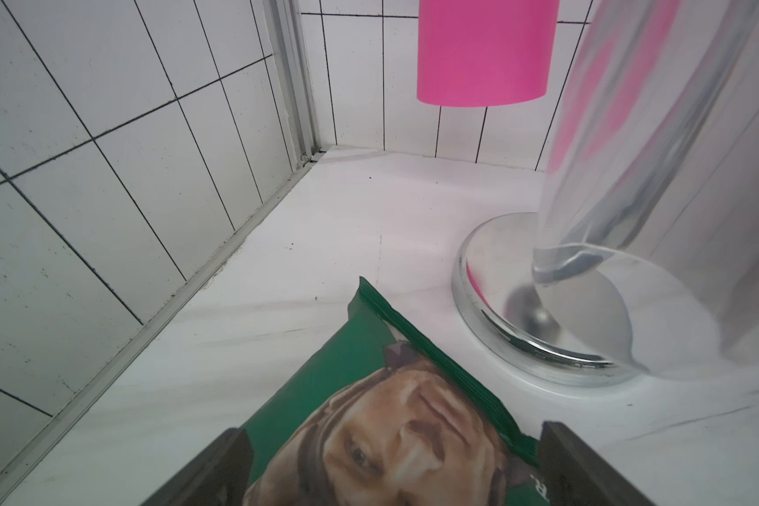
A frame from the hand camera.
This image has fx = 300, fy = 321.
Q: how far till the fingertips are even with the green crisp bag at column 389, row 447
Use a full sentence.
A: The gripper's remaining advance to be level with the green crisp bag at column 389, row 447 is 0.010 m.
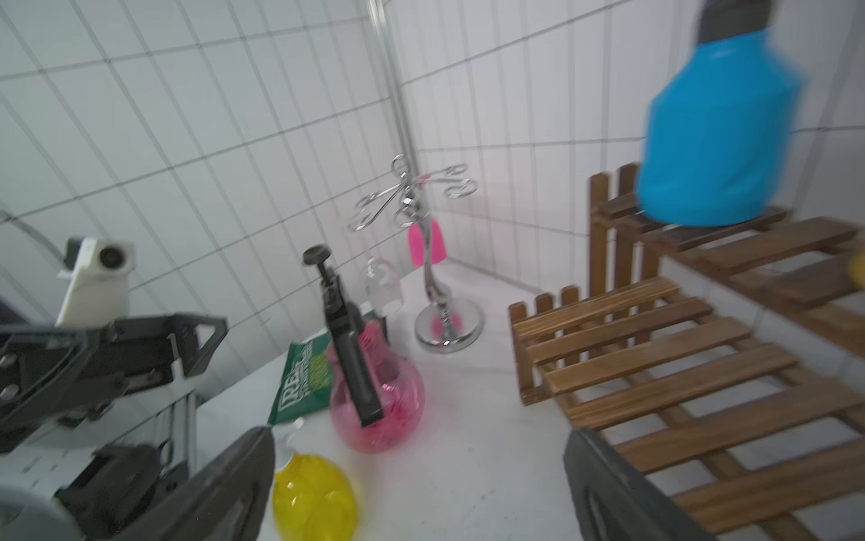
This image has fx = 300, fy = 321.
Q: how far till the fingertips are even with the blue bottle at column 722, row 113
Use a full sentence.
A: The gripper's remaining advance to be level with the blue bottle at column 722, row 113 is 0.181 m.
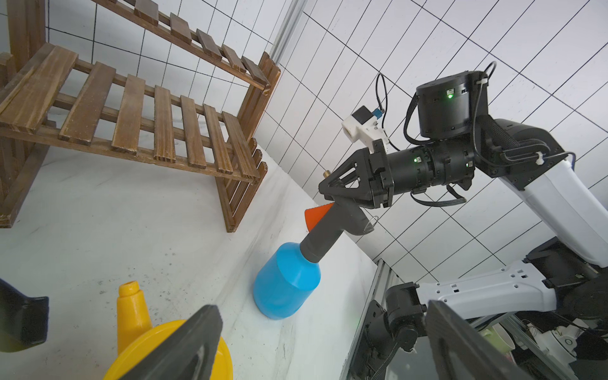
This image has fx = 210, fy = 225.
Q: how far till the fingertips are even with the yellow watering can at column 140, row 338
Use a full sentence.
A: The gripper's remaining advance to be level with the yellow watering can at column 140, row 338 is 0.046 m.
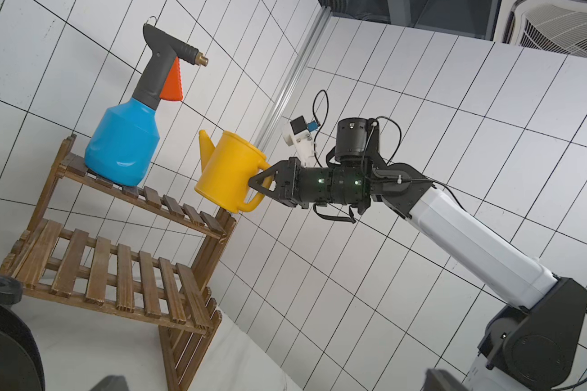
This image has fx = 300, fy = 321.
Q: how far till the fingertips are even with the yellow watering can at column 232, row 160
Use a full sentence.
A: The gripper's remaining advance to be level with the yellow watering can at column 232, row 160 is 0.424 m.
